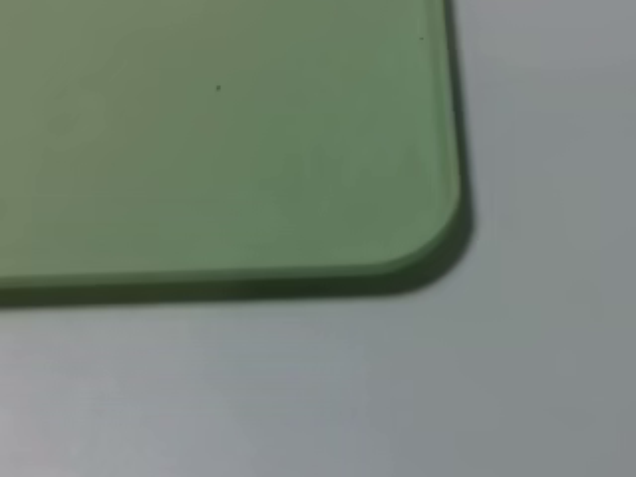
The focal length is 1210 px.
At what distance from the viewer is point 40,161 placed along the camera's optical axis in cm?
44.1

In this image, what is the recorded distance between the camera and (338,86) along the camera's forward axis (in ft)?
1.494

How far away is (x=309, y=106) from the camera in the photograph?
17.74 inches

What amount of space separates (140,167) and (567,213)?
15.3 cm

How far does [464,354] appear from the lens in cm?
39.5

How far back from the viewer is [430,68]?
45.9cm

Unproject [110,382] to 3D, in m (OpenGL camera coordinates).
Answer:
(-0.066, -0.046, -0.394)

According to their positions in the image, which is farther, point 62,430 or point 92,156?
point 92,156

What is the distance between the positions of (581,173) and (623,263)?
0.040 metres

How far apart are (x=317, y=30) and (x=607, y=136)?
11.9 centimetres

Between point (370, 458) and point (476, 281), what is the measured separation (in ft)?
0.243

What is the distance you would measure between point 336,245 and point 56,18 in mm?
150

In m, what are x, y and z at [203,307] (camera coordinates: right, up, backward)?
(-0.038, -0.023, -0.409)

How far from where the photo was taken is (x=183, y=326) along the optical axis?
1.328ft

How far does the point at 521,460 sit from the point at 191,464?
0.103 metres

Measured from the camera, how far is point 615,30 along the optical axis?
1.543ft

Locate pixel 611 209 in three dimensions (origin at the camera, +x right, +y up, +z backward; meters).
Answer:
(0.104, 0.010, -0.424)

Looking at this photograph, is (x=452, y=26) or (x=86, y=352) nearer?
(x=86, y=352)

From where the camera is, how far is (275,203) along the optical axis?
427 millimetres

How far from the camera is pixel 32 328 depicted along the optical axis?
1.334 ft

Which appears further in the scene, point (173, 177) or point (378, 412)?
point (173, 177)
